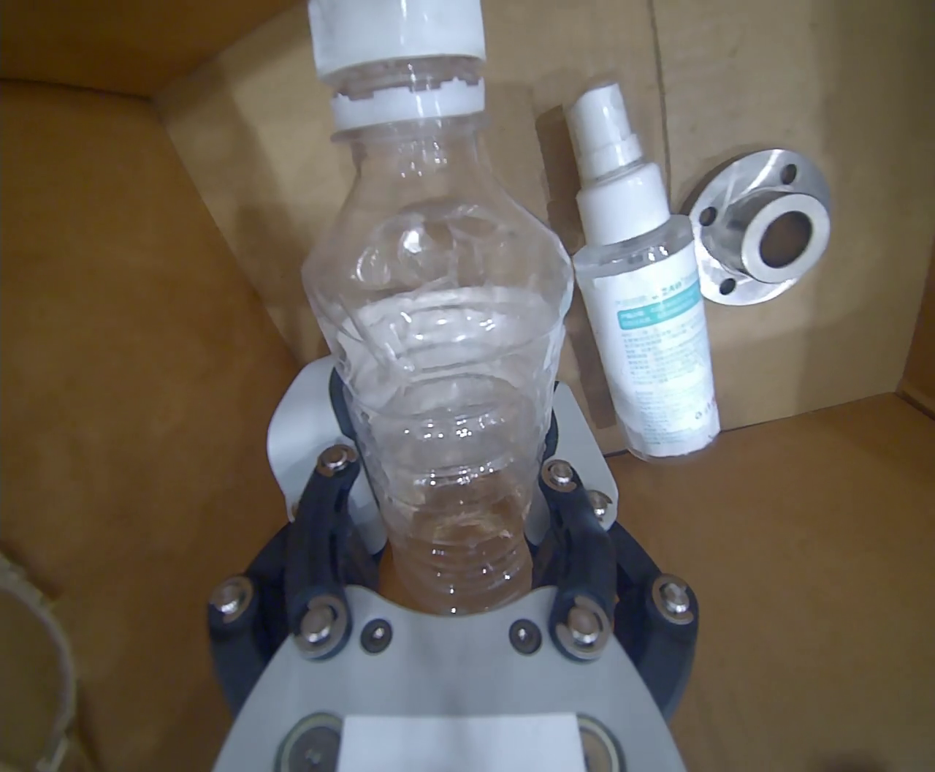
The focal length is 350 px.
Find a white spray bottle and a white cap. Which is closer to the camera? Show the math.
White spray bottle: at (646, 322), depth ≈ 10.9 cm
White cap: at (396, 30), depth ≈ 5.4 cm
Depths: 5.4 < 10.9
Answer: white cap
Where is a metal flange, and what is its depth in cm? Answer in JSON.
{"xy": [763, 226], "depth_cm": 10.6}
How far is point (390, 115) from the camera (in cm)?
6.2
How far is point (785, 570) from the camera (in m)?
0.11
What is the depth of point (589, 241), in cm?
11.3
